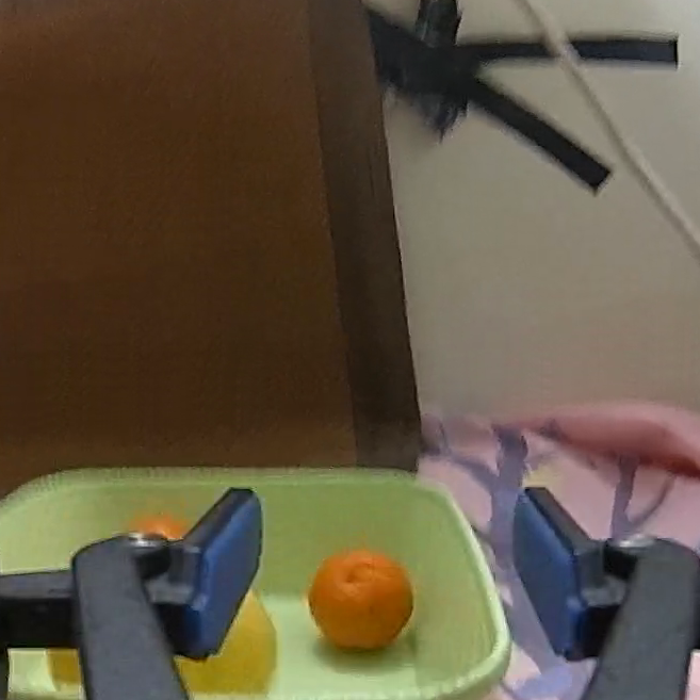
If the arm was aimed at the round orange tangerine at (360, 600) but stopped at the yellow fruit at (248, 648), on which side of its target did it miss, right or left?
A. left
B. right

A. left

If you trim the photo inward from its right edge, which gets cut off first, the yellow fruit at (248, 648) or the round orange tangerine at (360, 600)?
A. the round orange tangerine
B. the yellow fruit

A. the round orange tangerine

